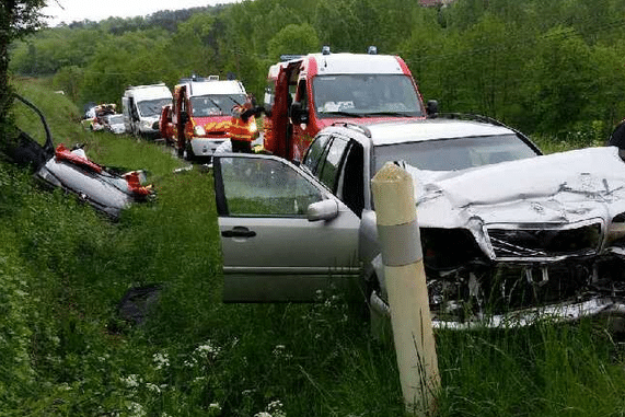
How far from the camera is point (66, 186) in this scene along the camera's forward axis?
1083cm

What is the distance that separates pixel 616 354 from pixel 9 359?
3.41 m

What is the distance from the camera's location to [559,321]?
3.95m

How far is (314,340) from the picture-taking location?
504 cm

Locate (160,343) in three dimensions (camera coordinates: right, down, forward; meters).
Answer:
(-1.20, 1.06, 6.06)

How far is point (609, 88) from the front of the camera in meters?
51.4

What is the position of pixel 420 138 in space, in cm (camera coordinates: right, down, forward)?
(88, -57, 622)

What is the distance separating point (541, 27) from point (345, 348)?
6884 centimetres

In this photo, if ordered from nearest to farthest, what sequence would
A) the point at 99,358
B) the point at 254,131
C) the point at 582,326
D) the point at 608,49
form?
the point at 582,326, the point at 99,358, the point at 254,131, the point at 608,49

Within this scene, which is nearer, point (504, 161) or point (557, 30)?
point (504, 161)

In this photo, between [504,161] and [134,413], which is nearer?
[134,413]

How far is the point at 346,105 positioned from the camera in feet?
36.9

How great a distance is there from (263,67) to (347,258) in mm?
68312

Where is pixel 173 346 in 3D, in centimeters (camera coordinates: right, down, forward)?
(-103, 102, 571)

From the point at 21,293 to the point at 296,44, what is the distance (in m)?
70.7

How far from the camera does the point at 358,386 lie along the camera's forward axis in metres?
3.87

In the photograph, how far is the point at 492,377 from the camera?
12.0ft

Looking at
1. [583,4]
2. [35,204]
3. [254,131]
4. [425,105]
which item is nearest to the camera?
[35,204]

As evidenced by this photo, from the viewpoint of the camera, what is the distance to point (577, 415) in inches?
126

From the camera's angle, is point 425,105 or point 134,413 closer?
point 134,413

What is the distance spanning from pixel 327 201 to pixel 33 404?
238 centimetres

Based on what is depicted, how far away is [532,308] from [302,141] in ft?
25.3

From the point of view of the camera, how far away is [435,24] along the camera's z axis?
72.4 meters
